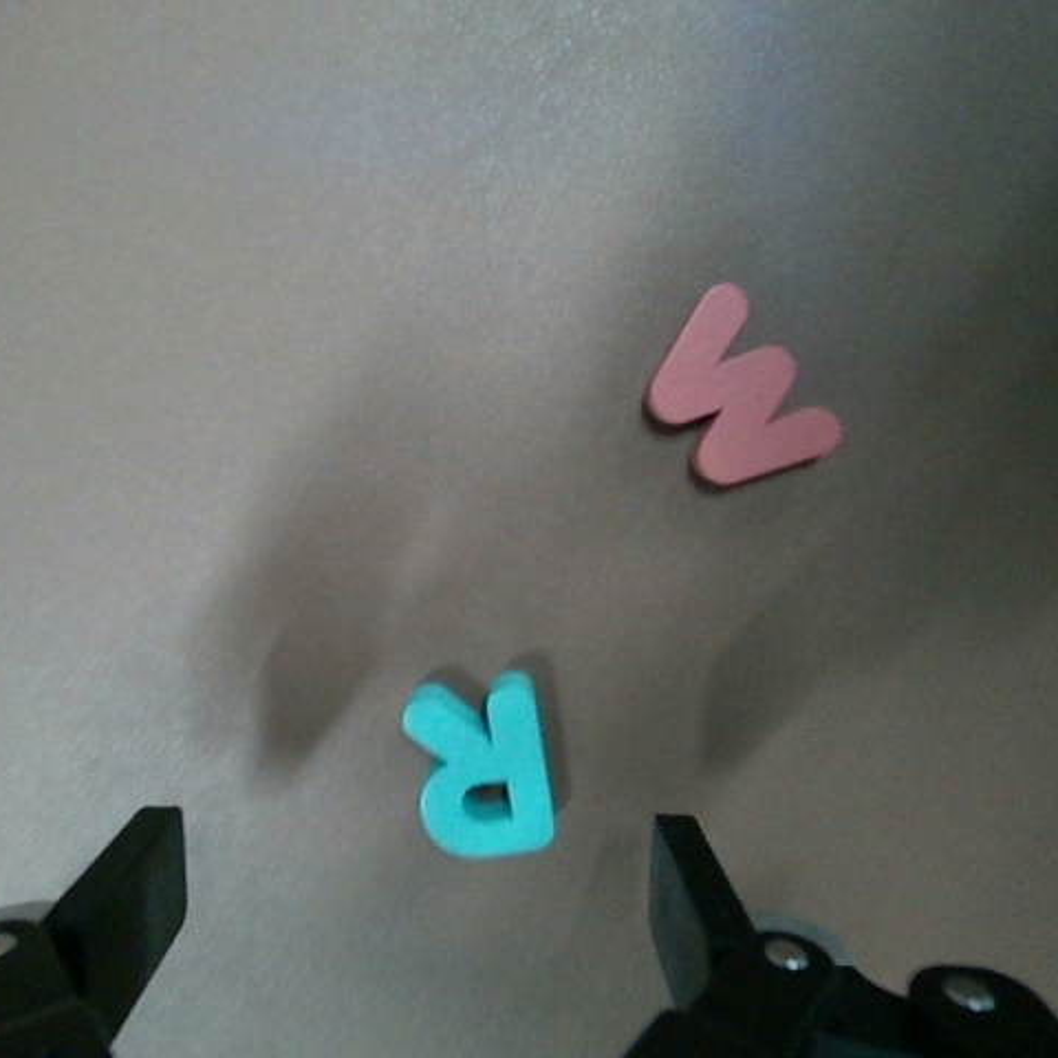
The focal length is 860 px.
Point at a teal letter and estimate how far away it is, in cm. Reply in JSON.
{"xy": [497, 750], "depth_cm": 16.3}
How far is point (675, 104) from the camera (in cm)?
15.0
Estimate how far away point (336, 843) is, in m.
0.175
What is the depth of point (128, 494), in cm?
16.4
